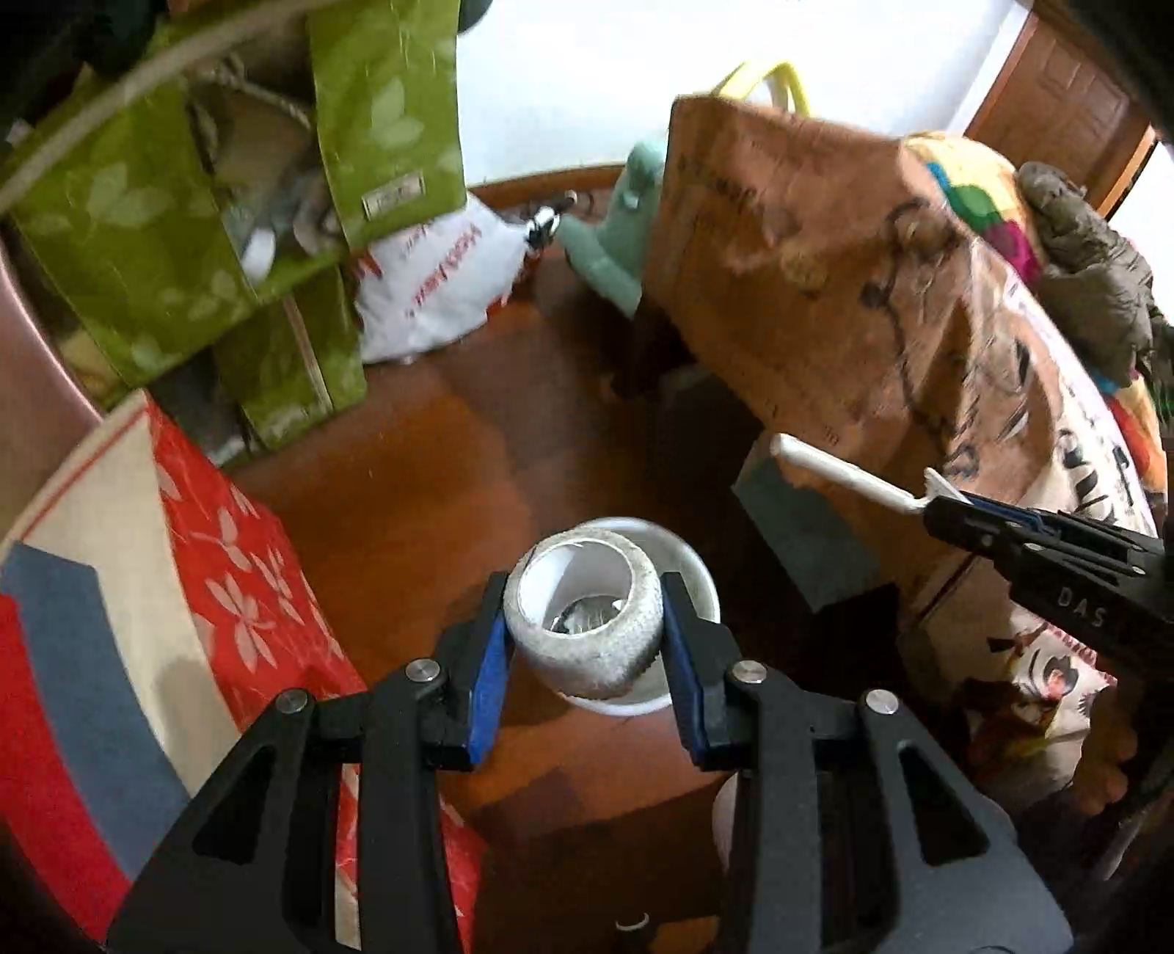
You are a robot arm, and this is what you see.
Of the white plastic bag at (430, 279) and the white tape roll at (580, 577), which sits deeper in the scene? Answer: It's the white plastic bag.
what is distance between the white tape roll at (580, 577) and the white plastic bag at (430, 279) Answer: The distance is about 62.1 cm.
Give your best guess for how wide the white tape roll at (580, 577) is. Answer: That'd be about 3.7 cm.
